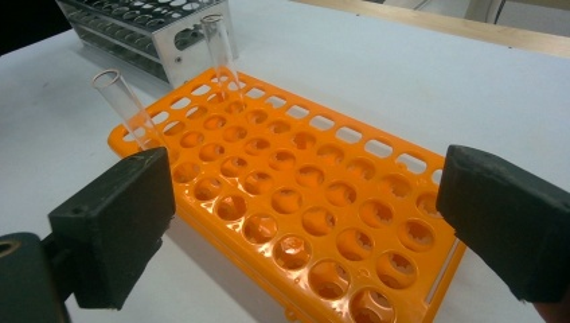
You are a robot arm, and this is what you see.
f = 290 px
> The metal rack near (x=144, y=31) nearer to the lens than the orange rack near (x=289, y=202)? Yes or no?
no
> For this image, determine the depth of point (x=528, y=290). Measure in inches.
2.5in
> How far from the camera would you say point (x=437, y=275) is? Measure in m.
0.134m
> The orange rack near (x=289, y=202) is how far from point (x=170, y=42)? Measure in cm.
22.8cm
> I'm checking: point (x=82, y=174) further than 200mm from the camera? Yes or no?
yes
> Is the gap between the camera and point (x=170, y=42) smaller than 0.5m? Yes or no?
yes
